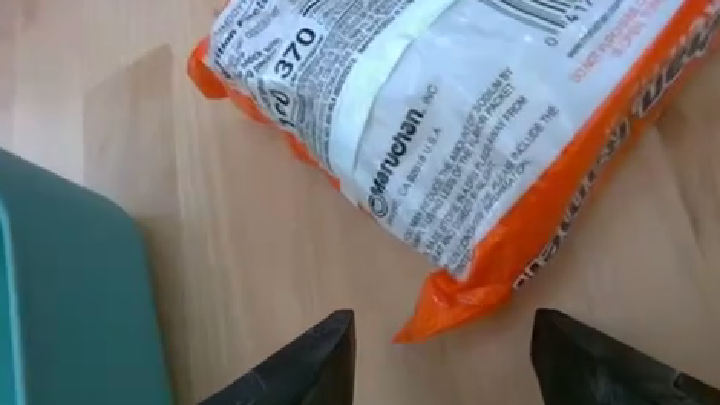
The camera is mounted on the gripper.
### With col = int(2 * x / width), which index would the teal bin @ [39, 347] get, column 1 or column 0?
column 0

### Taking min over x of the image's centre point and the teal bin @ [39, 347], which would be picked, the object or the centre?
the object

